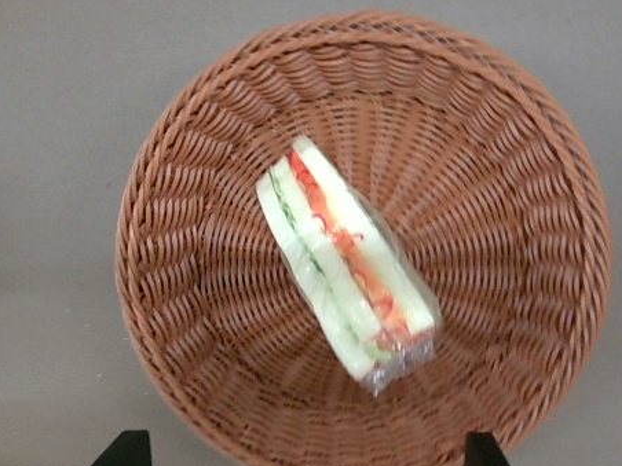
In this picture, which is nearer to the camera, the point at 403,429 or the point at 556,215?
the point at 556,215

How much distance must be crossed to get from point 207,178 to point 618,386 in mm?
322

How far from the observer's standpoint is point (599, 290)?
0.30m

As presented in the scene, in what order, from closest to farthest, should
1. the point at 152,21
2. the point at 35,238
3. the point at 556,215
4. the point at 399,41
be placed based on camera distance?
the point at 399,41, the point at 556,215, the point at 152,21, the point at 35,238

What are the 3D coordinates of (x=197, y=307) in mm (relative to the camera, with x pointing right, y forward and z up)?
(-76, 364, -51)

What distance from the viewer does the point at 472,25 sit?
34.0 centimetres

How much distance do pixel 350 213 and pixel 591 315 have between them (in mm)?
156

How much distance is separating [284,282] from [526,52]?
0.21 metres

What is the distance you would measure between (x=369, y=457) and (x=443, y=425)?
54 mm

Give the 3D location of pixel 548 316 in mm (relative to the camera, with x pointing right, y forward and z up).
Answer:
(149, 322, -53)

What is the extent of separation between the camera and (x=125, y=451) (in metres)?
0.13

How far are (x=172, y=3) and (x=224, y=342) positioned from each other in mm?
225

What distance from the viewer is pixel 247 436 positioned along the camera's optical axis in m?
0.34

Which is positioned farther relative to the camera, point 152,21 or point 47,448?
point 47,448

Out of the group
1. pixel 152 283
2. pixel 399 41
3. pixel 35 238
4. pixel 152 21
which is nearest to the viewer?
pixel 399 41

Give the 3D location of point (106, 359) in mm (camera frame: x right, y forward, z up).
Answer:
(-148, 393, -92)

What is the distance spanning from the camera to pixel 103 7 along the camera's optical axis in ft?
1.19

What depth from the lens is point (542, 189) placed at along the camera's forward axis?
313mm

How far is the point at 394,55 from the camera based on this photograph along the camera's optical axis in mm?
304

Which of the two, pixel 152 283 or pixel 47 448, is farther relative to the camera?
pixel 47 448

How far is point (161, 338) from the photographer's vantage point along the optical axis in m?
0.34

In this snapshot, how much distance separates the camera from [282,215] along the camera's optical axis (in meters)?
0.30

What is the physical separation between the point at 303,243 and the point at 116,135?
168 millimetres
